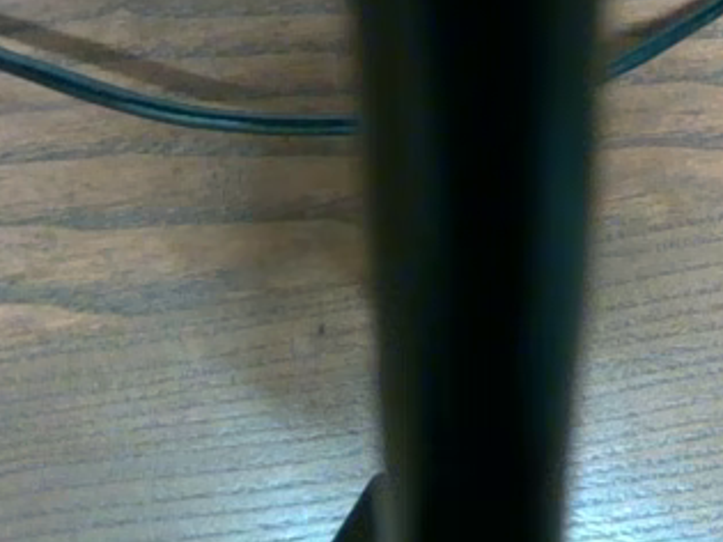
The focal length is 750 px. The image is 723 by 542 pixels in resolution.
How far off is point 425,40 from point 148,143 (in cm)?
6.8

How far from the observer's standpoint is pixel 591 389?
6.58 inches

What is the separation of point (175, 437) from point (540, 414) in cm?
8.3

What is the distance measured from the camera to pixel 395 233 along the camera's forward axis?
0.171m

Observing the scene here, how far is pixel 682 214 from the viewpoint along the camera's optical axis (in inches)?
6.54

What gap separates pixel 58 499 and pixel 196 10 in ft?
0.380

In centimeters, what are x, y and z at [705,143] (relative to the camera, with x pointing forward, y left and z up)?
(16.6, -8.0, 3.0)

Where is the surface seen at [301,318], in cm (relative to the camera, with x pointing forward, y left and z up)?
(17.3, 1.3, -1.1)

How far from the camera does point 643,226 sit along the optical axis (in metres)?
0.167

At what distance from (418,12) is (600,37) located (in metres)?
0.043

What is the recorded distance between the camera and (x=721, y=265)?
0.542ft

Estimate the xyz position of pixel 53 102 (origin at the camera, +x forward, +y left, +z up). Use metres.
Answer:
(0.179, 0.070, 0.039)

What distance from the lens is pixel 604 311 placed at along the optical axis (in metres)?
0.167

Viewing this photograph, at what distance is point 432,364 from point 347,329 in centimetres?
2.1

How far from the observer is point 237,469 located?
0.174 m

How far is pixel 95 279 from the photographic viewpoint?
177 mm

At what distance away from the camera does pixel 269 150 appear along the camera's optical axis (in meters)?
0.174

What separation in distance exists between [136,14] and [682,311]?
14.4cm
